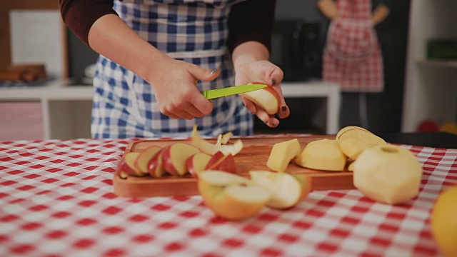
In the real scene, the apple peel located at (215, 147) and the apple slice located at (231, 195) are separated by 24.3cm, point to point.
The distance between the lens and the green-handled knife is 96.7cm.
Measured from the camera, the surface at (181, 46) is 122.2cm away.
From where the picture was taken, the apple peel located at (215, 147) is about 98.2cm away.
